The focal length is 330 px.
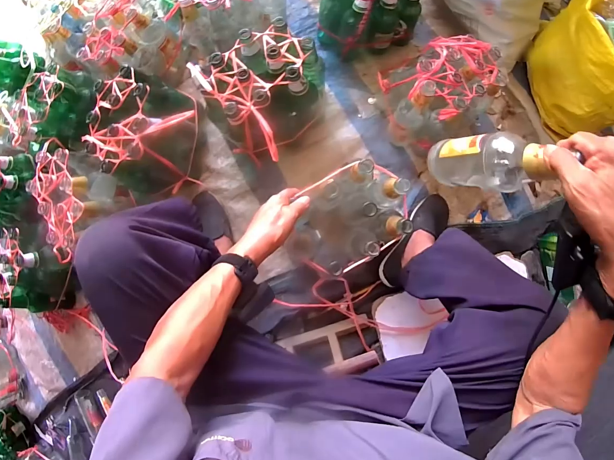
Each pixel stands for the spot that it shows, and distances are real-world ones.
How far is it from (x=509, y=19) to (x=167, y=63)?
89.0cm

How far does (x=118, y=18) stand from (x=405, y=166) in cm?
79.6

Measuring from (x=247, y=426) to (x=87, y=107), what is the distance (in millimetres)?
751

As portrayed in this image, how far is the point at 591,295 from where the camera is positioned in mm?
204

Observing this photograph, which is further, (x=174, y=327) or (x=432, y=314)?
(x=432, y=314)

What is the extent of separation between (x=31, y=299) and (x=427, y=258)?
0.988m

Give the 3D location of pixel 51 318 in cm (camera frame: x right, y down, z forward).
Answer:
(-80.5, 26.8, 77.2)

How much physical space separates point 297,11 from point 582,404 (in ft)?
3.339

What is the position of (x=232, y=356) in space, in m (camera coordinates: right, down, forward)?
(-0.104, 0.176, 0.427)

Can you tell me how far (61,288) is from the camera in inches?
27.68

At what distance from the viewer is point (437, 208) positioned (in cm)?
75.9

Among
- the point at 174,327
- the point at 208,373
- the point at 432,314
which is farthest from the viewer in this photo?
the point at 432,314

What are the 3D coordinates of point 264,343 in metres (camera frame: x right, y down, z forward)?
(-0.063, 0.165, 0.459)

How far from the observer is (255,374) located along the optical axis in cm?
44.0

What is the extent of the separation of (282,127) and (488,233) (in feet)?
1.859

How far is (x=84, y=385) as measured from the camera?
0.766 meters

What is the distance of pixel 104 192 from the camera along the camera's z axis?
26.28 inches

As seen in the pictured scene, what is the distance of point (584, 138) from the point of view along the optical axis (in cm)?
19.7

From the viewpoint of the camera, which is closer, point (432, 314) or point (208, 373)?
point (208, 373)

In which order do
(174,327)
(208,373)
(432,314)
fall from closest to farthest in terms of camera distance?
(174,327)
(208,373)
(432,314)

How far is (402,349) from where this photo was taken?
2.516ft

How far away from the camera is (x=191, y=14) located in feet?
1.849
